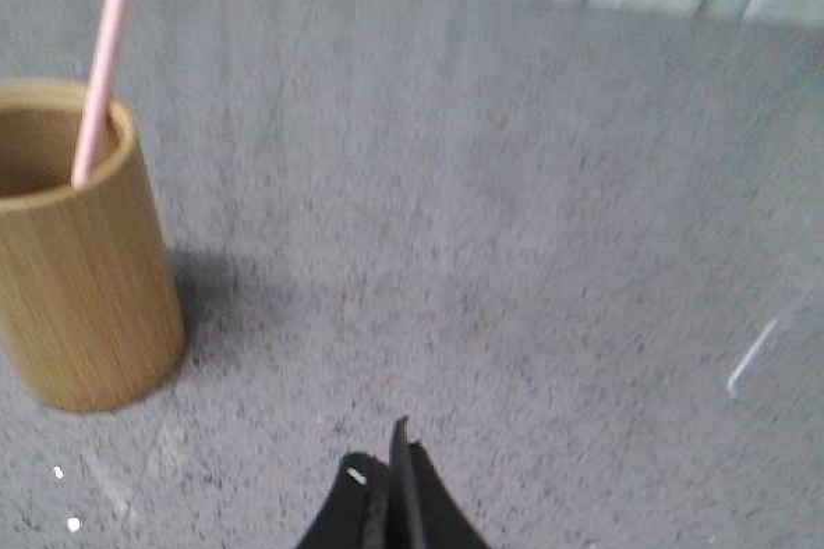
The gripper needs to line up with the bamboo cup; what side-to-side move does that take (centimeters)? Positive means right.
-11.8
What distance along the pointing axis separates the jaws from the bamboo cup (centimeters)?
14.6
